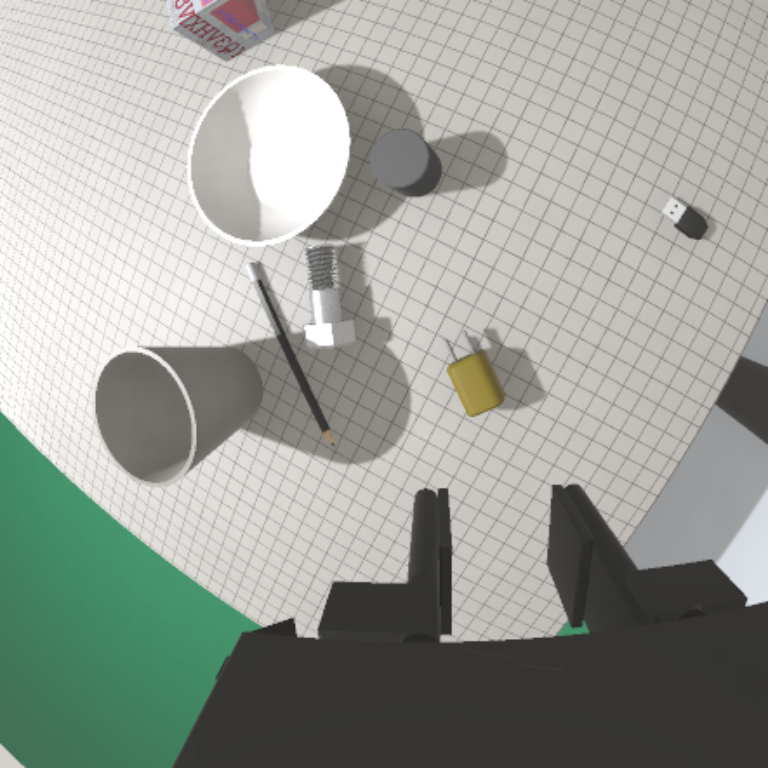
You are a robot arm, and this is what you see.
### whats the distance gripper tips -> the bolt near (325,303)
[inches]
9.2 inches

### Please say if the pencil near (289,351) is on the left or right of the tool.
Left

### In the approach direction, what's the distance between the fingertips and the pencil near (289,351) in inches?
9.4 inches

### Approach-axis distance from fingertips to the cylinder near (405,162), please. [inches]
7.4 inches

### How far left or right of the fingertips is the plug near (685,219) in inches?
5.5 inches to the right

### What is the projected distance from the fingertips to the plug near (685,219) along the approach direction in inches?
7.4 inches

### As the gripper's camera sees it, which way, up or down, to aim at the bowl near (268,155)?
Up

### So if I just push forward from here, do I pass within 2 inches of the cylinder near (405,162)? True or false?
False

